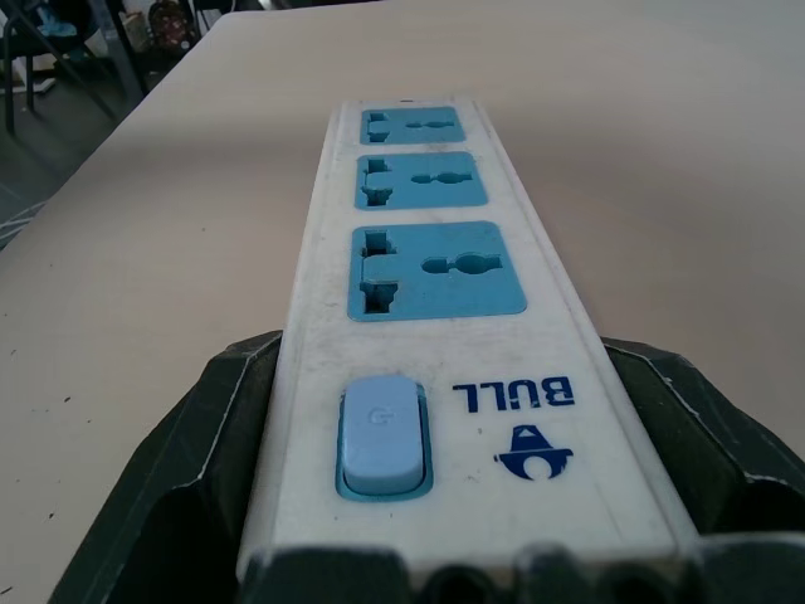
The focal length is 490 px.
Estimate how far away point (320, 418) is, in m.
0.072
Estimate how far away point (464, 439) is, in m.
0.069
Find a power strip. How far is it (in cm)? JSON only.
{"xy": [429, 327], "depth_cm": 8.6}
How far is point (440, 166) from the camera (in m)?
0.135
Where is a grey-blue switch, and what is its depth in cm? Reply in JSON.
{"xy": [380, 434], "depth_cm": 6.7}
